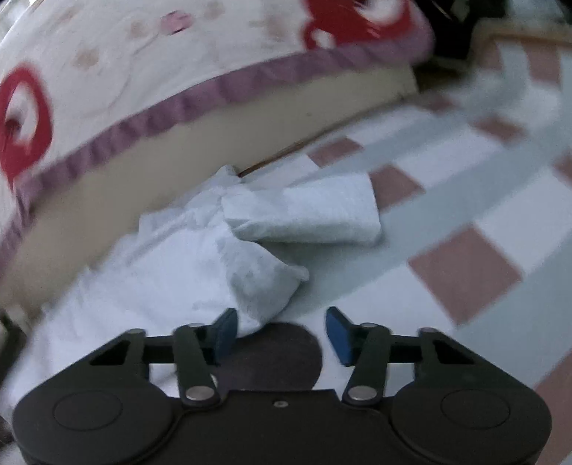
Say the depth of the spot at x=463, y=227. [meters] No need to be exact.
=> 0.19 m
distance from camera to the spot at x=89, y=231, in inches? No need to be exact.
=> 17 in
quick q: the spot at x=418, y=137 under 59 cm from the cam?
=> yes
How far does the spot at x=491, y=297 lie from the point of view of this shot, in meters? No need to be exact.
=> 0.14 m
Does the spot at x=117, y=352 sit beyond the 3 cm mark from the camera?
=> yes
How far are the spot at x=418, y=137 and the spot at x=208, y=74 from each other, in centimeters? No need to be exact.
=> 29 cm
